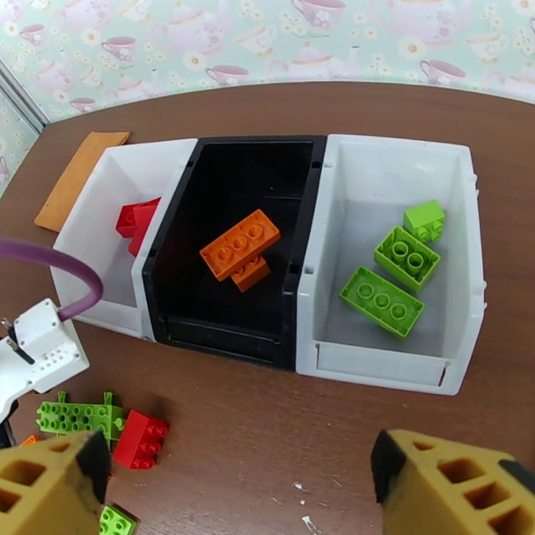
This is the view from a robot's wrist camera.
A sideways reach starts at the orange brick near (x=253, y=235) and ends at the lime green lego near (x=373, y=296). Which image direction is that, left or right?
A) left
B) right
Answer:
B)
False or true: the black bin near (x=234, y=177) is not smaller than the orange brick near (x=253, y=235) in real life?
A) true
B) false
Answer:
A)
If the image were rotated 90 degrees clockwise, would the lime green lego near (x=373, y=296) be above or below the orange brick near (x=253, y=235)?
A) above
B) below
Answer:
B)
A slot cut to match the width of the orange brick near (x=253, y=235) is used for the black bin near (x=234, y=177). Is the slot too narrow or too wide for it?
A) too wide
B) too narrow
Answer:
B)
